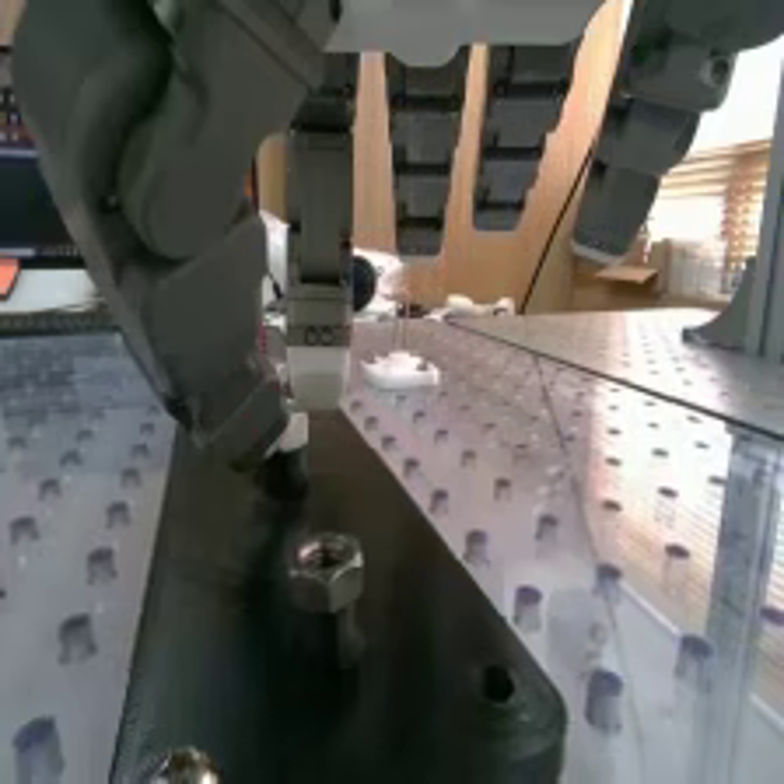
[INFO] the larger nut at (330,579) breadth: 0.5 in
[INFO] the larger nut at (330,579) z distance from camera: 3.2 in
